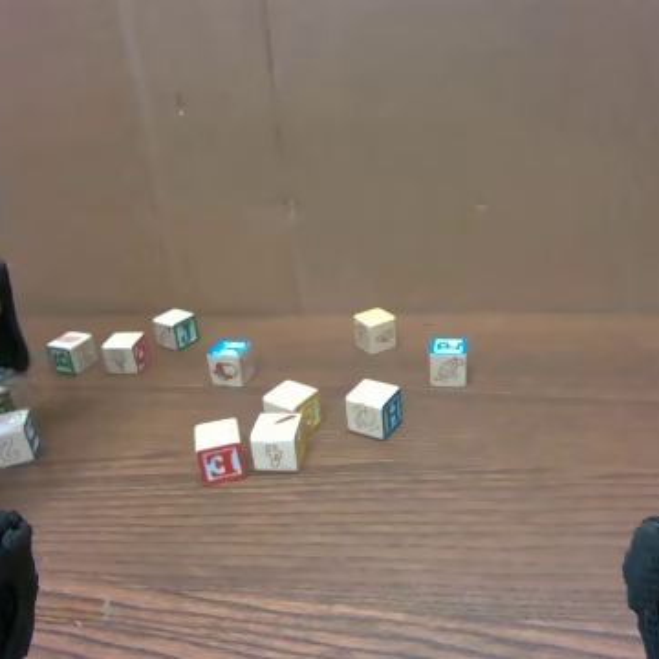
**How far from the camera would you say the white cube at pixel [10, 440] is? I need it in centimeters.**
Estimated at 43.2 cm.

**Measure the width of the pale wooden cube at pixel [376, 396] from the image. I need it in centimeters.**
Best guess: 4.1 cm.

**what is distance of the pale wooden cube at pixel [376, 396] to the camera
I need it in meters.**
That's 0.433 m.

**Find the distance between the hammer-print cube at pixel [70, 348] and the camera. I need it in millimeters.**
Estimated at 555 mm.

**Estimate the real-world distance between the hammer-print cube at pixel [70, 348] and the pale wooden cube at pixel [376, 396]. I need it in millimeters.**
Somewhere around 307 mm.

